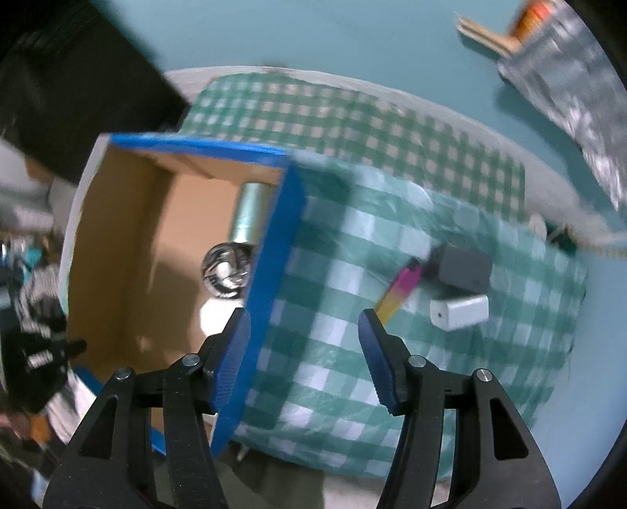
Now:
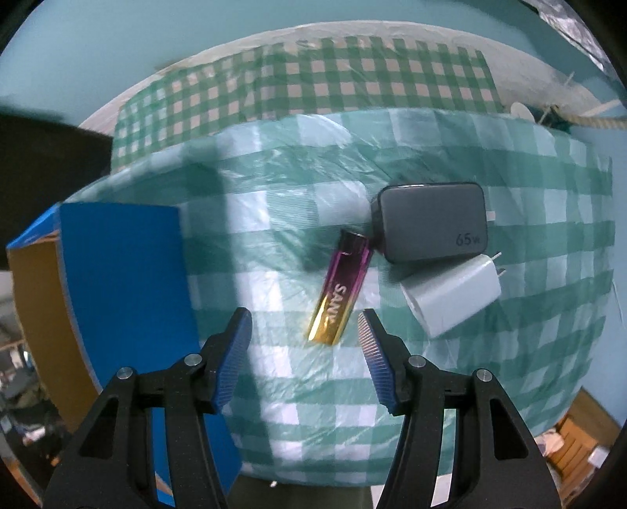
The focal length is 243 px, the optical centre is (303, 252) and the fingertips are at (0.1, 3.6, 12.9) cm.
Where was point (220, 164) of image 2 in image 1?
[352, 185]
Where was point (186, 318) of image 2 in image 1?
[275, 277]
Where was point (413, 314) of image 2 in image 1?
[430, 323]
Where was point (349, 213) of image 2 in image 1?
[417, 250]
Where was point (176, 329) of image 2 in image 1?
[264, 283]
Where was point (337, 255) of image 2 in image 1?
[404, 271]
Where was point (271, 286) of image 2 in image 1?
[356, 276]
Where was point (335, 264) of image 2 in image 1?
[401, 276]
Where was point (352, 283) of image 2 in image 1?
[407, 291]
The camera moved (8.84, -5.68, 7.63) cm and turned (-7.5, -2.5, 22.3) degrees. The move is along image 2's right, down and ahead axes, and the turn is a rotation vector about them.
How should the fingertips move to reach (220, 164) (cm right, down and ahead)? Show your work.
Same point in image 1: (352, 185)
Lens distortion: too large to triangulate
Depth by eye: about 16.8 cm
Right of the camera: about -6.3 cm
Down from the camera: about -6.8 cm
From the fingertips = (right, down, depth) - fingertips = (-6.3, -6.8, 16.8) - (0.1, 3.6, 12.9) = (-6.4, -10.4, 3.9) cm
Between the fingers? no
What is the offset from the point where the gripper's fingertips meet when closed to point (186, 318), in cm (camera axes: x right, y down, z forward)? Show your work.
Same point in image 1: (275, 277)
Lens distortion: too large to triangulate
Depth by eye: about 17.9 cm
Right of the camera: about -9.7 cm
Down from the camera: about 5.5 cm
From the fingertips = (right, down, depth) - fingertips = (-9.7, 5.5, 17.9) - (0.1, 3.6, 12.9) = (-9.8, 1.9, 5.0) cm
Between the fingers? no
